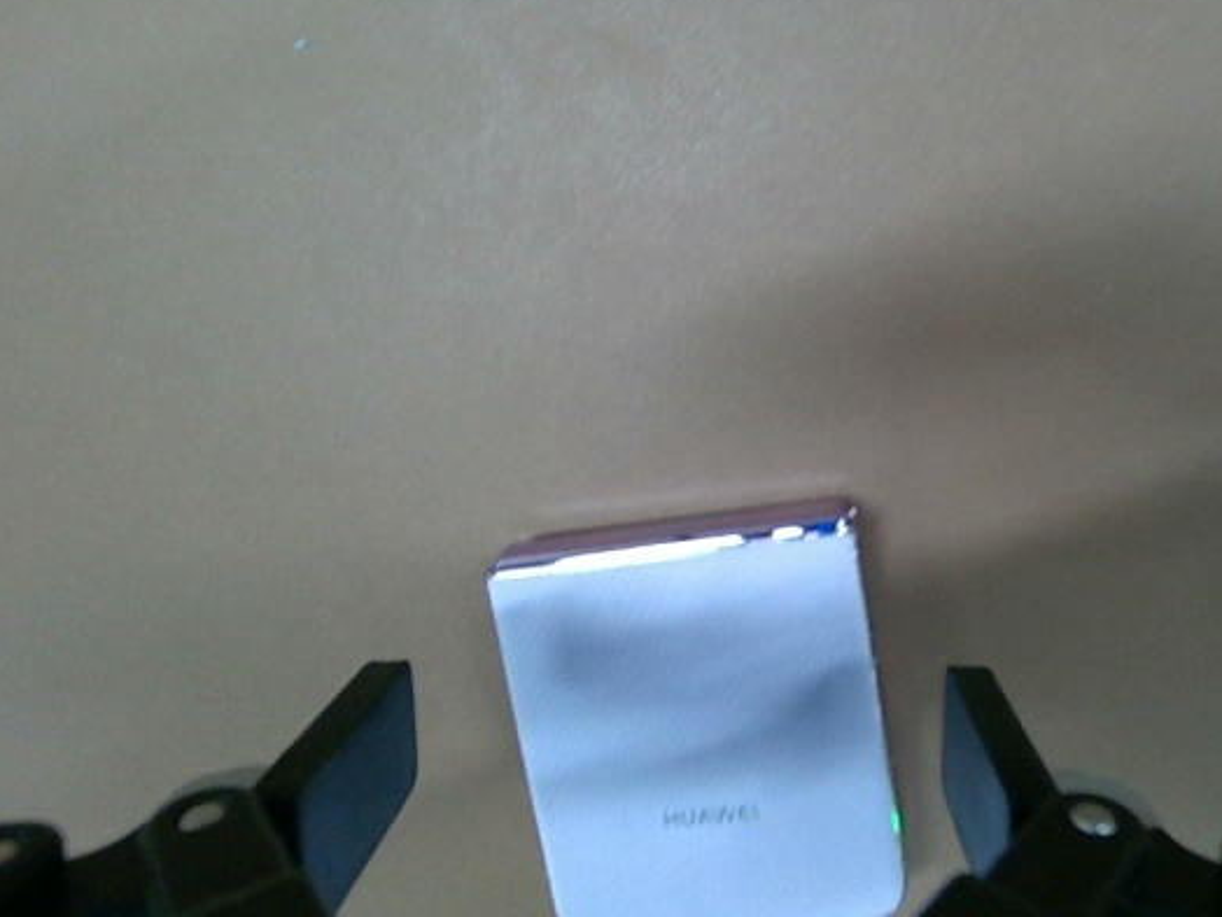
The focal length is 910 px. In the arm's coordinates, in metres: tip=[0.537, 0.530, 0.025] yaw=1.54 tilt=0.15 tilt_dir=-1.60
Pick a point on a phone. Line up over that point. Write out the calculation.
Phone: pixel (691, 666)
Going straight down, the gripper lands at: (704, 653)
Error right in the image ≈ -0.002 m
Error up in the image ≈ -0.002 m
Image right, in the arm's axes = (cos(yaw), sin(yaw)) = (cos(1.54), sin(1.54)) = (0.031, 1.000)
Image up, in the arm's axes = (-sin(yaw), cos(yaw)) = (-1.000, 0.031)
Move = error right · image right + error up · image up = -0.002 · (0.031, 1.000) + (-0.002) · (-1.000, 0.031) = (0.002, -0.002) m
New position = tip + move = (0.537, 0.530) + (0.002, -0.002) = (0.539, 0.528) m
Distance to move = √(0.002² + (-0.002)²) = 0.003 m
Lined up to begin with (within 0.02 m)? 0.003 < 0.02, so yes
